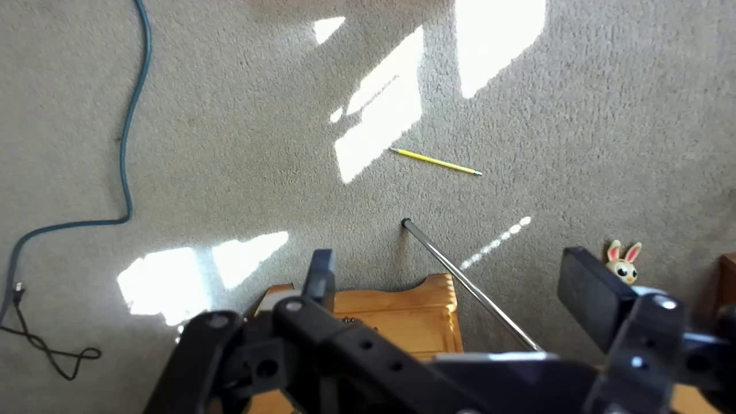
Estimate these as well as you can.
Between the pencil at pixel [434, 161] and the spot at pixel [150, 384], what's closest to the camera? The pencil at pixel [434, 161] is nearer.
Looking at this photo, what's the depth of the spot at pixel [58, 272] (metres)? Close to 0.917 metres.
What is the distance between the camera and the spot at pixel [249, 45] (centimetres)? 71.0 centimetres from the camera.
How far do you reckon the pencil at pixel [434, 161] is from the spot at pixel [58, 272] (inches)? 33.0 inches
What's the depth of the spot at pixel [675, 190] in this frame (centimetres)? About 72.7 centimetres from the camera.
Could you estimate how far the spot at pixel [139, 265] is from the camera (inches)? That's 35.3 inches.
